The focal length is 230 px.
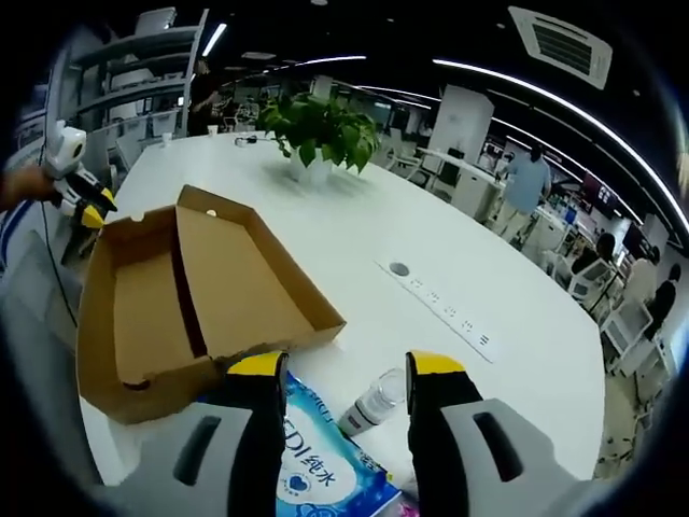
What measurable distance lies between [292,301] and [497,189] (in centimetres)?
326.8

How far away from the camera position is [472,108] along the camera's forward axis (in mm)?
3844

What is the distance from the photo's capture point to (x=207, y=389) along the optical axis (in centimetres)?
15.5

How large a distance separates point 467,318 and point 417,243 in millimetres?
231

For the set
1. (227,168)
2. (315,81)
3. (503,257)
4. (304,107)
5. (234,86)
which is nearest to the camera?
(304,107)

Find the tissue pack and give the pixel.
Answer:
(318, 474)

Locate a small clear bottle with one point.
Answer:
(373, 403)

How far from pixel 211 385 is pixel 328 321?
0.157m

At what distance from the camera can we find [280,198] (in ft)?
1.904

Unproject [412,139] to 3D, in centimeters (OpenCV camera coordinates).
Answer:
(170.3, -293.2, 509.7)

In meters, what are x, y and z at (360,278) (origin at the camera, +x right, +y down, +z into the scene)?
(0.024, 0.042, 0.394)

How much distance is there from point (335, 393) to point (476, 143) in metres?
5.844

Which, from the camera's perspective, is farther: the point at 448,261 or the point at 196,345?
the point at 448,261

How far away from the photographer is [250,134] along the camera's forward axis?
4.489ft

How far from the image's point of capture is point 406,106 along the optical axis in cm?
499.9

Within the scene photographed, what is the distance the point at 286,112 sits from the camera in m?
0.561

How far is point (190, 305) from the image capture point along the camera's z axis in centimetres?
25.6

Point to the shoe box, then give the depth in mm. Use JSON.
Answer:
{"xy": [178, 296], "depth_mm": 263}

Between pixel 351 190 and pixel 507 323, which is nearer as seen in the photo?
pixel 507 323

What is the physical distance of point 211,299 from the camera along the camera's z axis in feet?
0.646
